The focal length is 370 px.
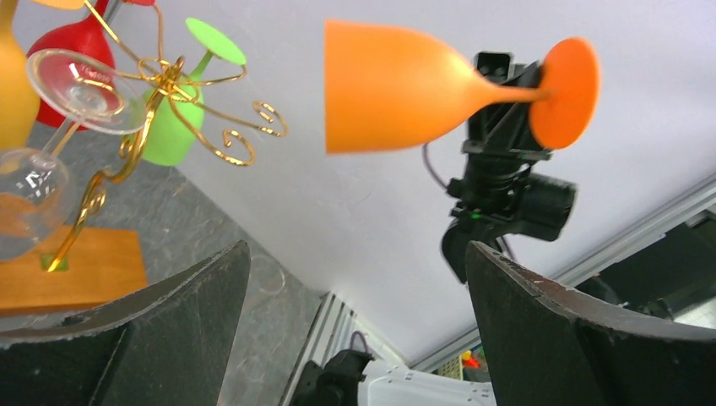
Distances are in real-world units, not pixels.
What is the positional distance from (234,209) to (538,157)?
0.641 metres

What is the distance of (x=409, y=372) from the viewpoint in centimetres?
52.4

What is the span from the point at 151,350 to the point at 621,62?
2.478 ft

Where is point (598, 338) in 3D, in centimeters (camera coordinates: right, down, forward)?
(4.3, 2.5, 6.6)

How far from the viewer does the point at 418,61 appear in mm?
217

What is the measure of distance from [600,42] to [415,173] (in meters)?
0.377

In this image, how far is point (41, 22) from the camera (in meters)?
0.630

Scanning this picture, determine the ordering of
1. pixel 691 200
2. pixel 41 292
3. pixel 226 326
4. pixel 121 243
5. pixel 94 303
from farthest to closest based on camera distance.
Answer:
pixel 691 200, pixel 121 243, pixel 94 303, pixel 41 292, pixel 226 326

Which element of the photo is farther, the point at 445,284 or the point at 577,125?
the point at 445,284

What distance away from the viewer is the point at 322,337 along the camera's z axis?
2.444ft

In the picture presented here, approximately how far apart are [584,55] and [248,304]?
62.3 cm

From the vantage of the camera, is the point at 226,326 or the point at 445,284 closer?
the point at 226,326

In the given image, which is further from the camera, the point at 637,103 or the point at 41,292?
the point at 637,103

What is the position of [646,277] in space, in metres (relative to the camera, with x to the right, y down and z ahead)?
(0.633, 0.163, 0.809)

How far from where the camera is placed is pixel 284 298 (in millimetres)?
746

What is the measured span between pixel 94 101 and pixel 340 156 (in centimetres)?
51.4

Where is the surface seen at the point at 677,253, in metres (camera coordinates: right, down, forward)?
(0.676, 0.106, 0.778)

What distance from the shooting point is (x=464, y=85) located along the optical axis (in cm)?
23.1

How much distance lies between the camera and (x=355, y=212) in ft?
2.560

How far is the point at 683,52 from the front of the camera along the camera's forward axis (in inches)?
22.92

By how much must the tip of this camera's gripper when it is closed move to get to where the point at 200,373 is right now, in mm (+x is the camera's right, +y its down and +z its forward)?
(-44, 29, -48)

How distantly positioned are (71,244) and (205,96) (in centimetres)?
40.1

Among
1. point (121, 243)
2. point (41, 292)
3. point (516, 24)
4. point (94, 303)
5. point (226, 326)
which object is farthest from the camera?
point (516, 24)

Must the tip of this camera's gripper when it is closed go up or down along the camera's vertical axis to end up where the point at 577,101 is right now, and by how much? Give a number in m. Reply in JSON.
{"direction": "up", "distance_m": 0.086}

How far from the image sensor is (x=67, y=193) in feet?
0.985

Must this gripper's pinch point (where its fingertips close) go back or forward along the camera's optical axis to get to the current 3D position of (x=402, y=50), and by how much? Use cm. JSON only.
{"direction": "forward", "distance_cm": 6.7}

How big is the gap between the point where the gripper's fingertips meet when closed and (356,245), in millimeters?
665
